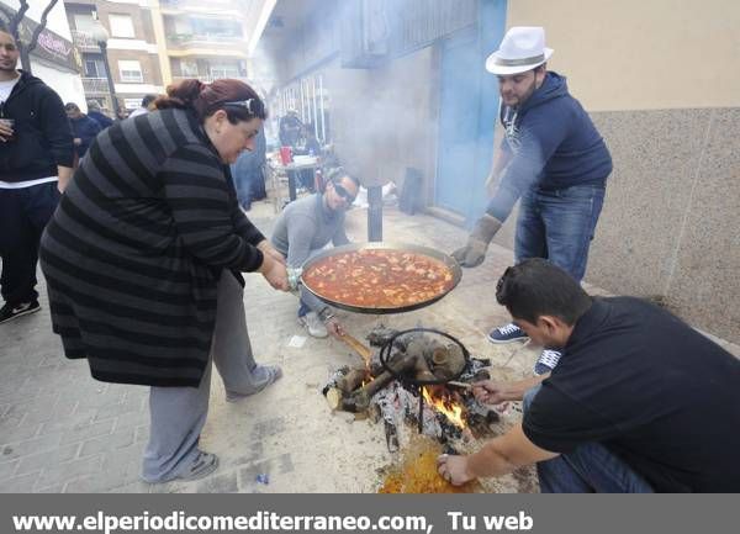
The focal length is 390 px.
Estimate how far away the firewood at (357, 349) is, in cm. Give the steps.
Edge pixels: (340, 332), (370, 362)
Real span ≈ 35.9 cm
Span in pixels = √((370 − 340)² + (362 − 332)²) = 42 px
Distance = focal length × real span ÷ span in pixels = 390 × 35.9 ÷ 42 = 333.4 cm
